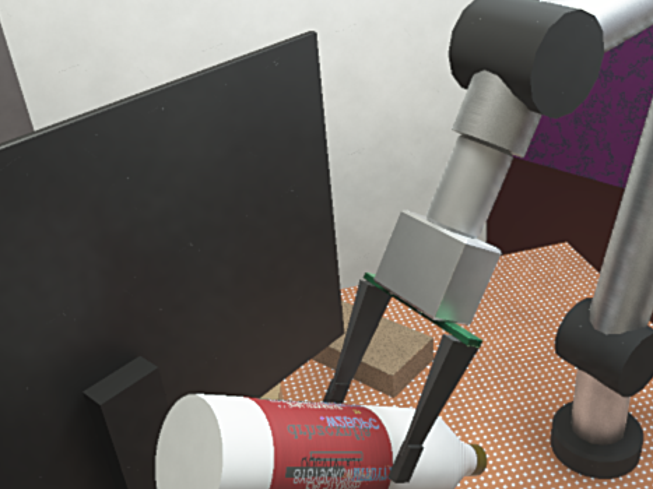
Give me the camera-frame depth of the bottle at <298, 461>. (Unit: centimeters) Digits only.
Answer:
51.0
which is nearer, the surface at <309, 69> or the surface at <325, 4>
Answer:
surface at <309, 69>
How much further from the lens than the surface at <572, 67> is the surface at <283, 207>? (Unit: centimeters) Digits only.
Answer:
18.2
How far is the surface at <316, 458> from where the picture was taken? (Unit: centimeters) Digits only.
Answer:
52.1
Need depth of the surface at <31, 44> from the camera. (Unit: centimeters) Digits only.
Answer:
122.8
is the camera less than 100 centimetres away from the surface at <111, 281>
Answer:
Yep
